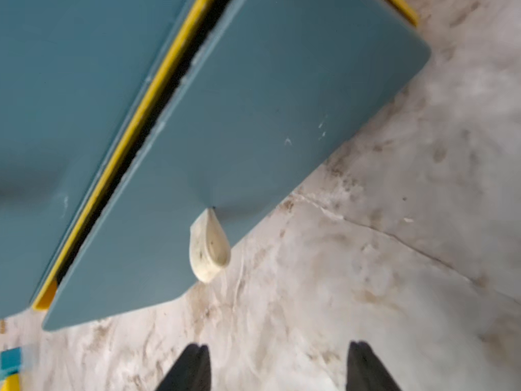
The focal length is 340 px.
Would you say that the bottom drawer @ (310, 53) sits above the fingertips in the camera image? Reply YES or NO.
YES.
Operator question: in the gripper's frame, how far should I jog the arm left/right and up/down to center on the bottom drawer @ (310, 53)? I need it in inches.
0.3 inches to the right; 2.9 inches up.
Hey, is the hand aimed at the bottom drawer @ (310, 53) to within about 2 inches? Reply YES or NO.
NO.
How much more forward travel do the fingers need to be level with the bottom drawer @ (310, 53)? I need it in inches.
1.0 inches.
